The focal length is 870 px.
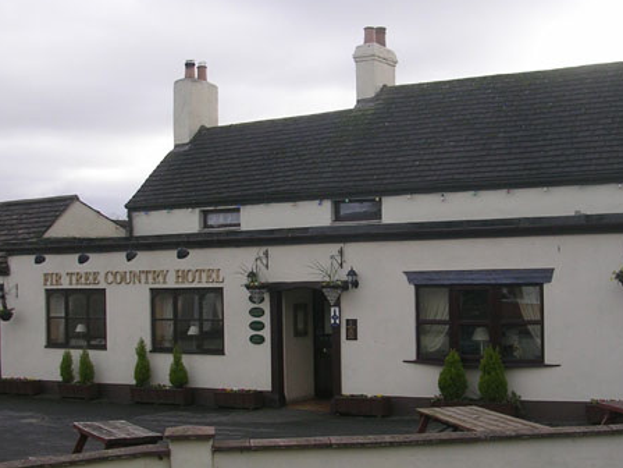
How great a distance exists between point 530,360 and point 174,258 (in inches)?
285

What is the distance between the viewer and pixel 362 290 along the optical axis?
50.8 feet

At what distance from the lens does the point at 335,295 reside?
15417 millimetres

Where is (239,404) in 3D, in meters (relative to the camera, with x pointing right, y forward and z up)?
(-1.34, 16.39, -3.20)

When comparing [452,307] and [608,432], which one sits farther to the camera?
[452,307]

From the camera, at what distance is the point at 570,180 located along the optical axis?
17053 millimetres

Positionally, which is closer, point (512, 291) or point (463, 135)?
point (512, 291)

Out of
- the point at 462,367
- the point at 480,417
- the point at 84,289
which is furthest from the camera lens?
the point at 84,289

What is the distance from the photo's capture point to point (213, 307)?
17.1 meters

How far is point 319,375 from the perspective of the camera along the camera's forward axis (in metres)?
17.4

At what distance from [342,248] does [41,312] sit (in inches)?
297

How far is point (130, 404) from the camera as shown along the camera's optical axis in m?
17.6

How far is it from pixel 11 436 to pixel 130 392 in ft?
13.4

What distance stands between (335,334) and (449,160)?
5329 mm

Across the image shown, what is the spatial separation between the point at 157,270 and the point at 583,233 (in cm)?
836

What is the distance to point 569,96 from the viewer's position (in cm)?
1933

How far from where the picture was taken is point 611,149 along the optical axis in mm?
17281

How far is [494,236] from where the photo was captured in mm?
14411

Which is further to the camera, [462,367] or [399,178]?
[399,178]

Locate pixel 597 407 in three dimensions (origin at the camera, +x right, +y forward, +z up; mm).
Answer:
(4444, 13323, -2692)

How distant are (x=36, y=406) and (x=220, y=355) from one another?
3.97 m

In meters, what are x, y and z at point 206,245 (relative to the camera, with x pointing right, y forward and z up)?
(-2.02, 16.97, -0.23)

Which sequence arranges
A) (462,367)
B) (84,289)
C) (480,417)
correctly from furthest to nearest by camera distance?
(84,289), (462,367), (480,417)
